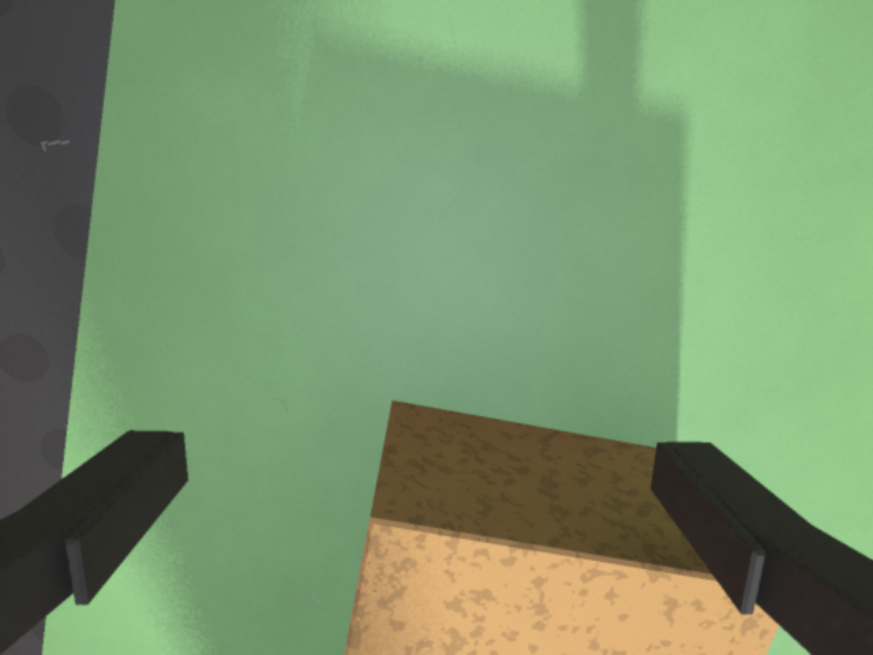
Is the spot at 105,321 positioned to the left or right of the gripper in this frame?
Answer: left
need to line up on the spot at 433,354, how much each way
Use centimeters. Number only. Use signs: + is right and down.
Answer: [0.3, -0.9]
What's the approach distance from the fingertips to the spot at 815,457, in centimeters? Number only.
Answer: 4.4
